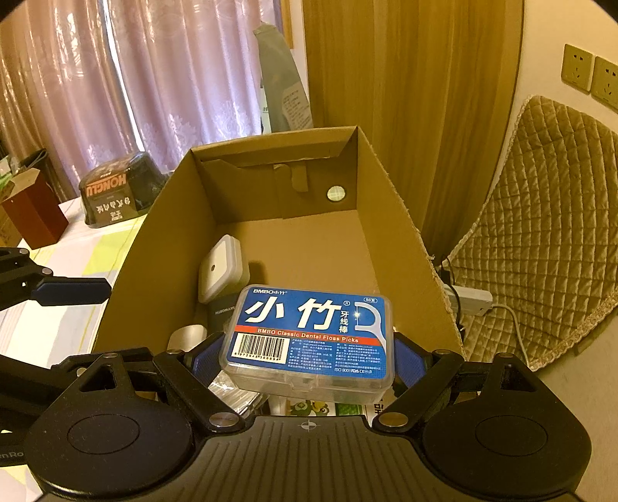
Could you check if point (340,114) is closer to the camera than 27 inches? yep
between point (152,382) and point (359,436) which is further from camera point (152,382)
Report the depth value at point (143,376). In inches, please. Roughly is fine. 3 inches
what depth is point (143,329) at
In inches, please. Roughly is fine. 8 inches
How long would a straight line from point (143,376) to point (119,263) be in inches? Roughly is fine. 15 inches
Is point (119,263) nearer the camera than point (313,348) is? nope
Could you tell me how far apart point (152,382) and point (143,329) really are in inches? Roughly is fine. 6 inches
